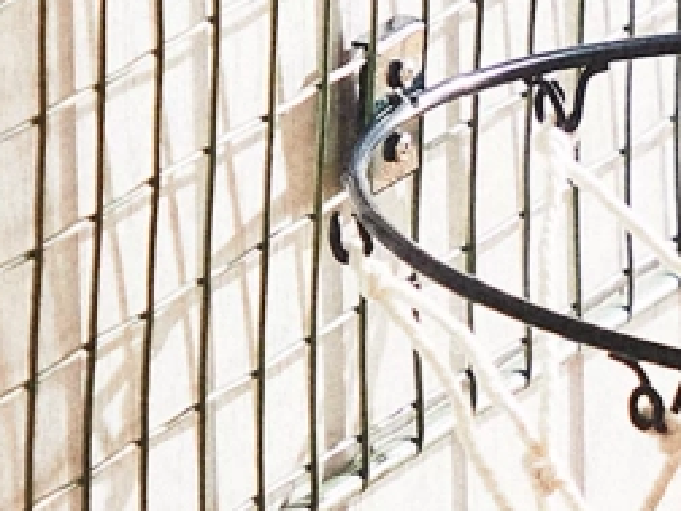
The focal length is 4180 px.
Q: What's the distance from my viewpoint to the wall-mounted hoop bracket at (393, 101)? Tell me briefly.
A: Measured from the camera, the wall-mounted hoop bracket at (393, 101) is 899 mm away.
